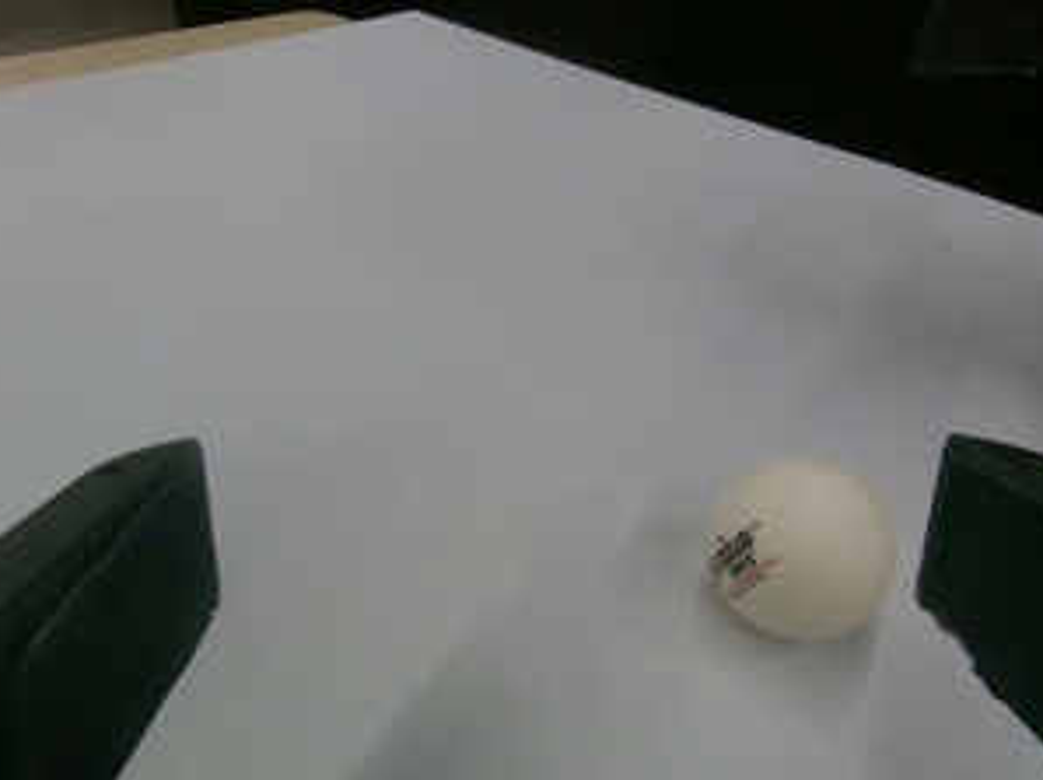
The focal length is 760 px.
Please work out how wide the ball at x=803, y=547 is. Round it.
around 4 cm
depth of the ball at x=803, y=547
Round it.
around 15 cm
